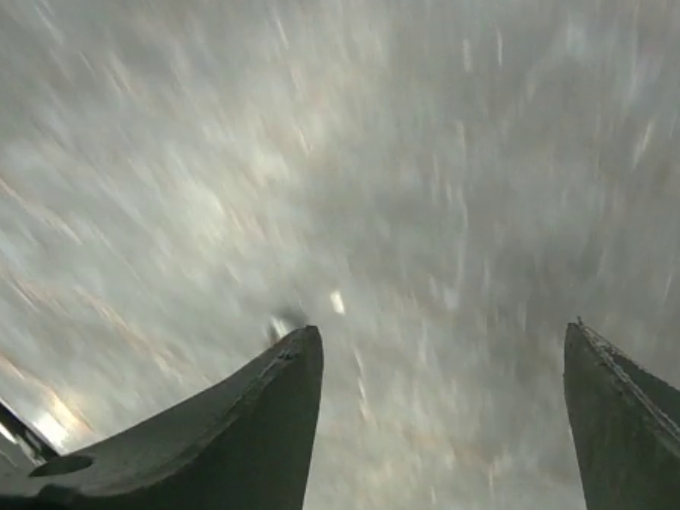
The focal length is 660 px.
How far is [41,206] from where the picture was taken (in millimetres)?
265

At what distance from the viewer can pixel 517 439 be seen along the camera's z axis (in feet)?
0.76

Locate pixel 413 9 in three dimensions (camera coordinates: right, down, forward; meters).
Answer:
(0.025, -0.083, 0.221)

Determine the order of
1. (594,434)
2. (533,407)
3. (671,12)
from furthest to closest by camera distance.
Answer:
1. (533,407)
2. (671,12)
3. (594,434)

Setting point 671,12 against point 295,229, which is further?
point 295,229

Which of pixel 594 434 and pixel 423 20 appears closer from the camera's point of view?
pixel 594 434

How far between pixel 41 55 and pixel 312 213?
113 millimetres

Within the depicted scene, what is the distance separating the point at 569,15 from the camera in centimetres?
20.9

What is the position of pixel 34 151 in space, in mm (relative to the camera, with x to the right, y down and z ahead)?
(-110, -38, 262)

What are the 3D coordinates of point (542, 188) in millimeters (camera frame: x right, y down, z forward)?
(70, -23, 218)

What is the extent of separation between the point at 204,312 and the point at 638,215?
0.527 ft

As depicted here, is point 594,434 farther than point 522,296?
No

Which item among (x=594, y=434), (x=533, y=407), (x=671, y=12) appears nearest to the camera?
(x=594, y=434)

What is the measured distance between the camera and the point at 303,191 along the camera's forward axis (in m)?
0.24

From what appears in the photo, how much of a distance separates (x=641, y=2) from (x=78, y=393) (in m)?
0.25

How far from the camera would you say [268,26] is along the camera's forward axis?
23.4cm

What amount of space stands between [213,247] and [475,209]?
97mm

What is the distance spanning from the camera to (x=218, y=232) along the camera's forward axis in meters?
0.25

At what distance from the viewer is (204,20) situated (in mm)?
240

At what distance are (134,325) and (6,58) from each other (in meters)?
0.11

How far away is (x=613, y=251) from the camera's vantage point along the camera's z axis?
215mm

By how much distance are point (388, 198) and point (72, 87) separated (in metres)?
0.12

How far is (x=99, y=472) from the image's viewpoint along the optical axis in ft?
0.24
